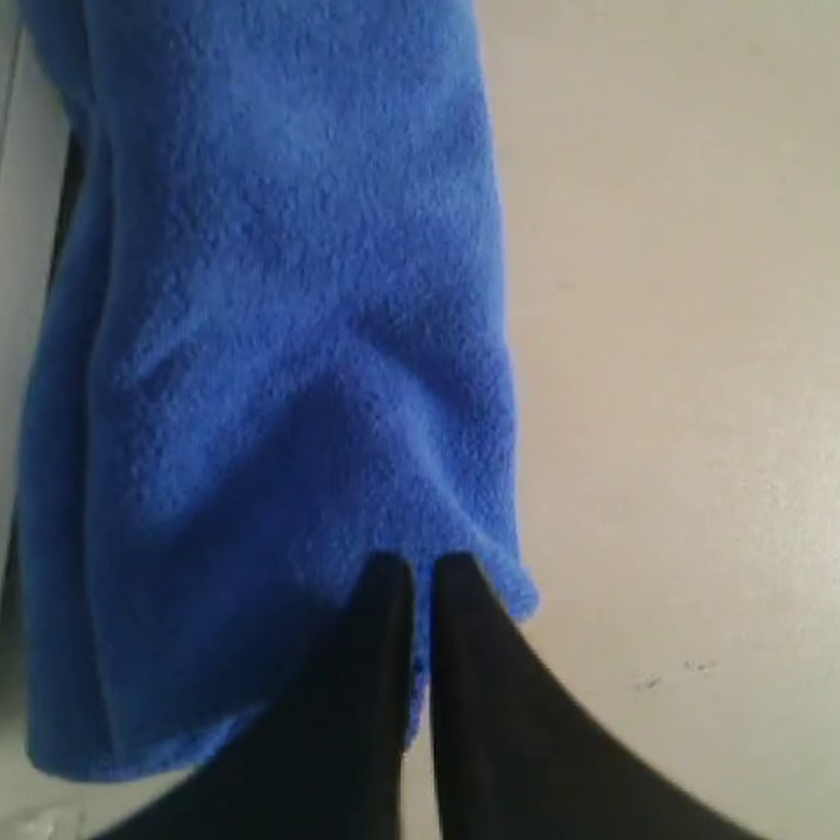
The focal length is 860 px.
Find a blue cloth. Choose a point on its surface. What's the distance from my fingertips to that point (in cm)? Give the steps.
Where the fingertips would meet: at (432, 614), depth ≈ 12.0 cm
Blue cloth: at (270, 398), depth ≈ 13.4 cm
Ahead = object depth − fingertip depth = 13.4 − 12.0 = 1.4 cm
Right of the fingertips ≈ -2.5 cm
Down from the fingertips ≈ -3.0 cm
Distance = √(ahead² + right² + down²) = √(1.4² + (-2.5)² + (-3.0)²) = 4.1 cm
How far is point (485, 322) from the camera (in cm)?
14.9
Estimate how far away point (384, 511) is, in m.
0.133
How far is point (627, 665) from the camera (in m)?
0.198
